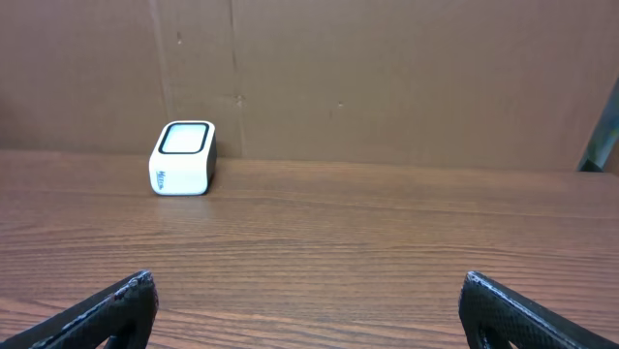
distance from camera to the point at [273, 111] (cm)?
60 centimetres.

Can you tell how far the point at [469, 30] is from the camera (cm)?
52 centimetres.

How far away does the point at [101, 55] sit from the point where this was shot (cm)?
57 centimetres.

Where along the depth axis is the point at [139, 279], counting from the camera (cm)?
9 centimetres.

Looking at this photo, what's the depth of the point at [136, 22] (cm)?
55 centimetres.

